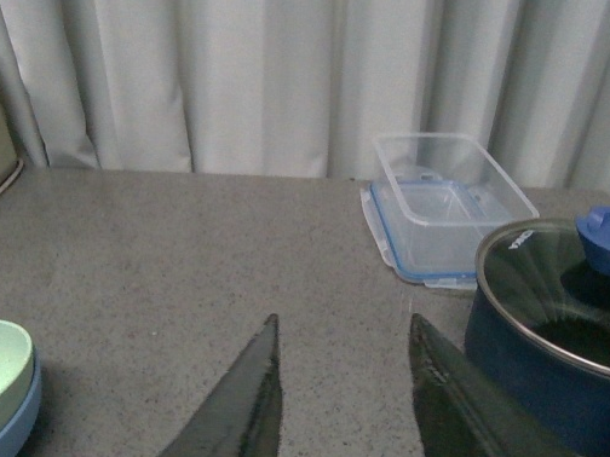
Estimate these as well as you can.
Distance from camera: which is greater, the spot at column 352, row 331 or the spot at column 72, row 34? spot at column 72, row 34
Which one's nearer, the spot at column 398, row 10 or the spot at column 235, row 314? spot at column 235, row 314
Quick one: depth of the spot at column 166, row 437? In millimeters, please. 342
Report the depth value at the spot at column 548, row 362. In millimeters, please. 310
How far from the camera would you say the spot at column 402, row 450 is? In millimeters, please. 339
